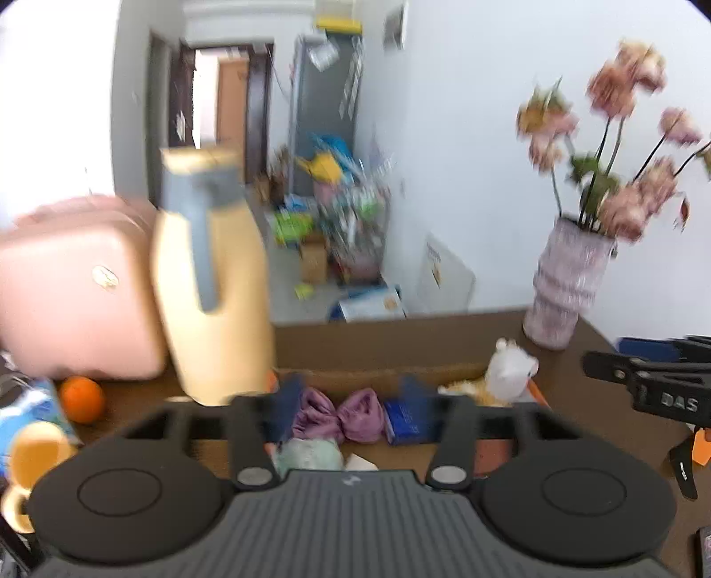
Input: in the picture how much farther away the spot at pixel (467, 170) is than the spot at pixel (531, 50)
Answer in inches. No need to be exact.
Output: Roughly 19 inches
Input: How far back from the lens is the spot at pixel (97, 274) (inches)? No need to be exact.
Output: Roughly 12 inches
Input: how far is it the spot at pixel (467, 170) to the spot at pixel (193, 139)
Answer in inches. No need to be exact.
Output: Roughly 149 inches
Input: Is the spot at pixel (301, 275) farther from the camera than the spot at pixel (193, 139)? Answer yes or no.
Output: No
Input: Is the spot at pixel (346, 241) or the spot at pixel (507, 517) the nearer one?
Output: The spot at pixel (507, 517)
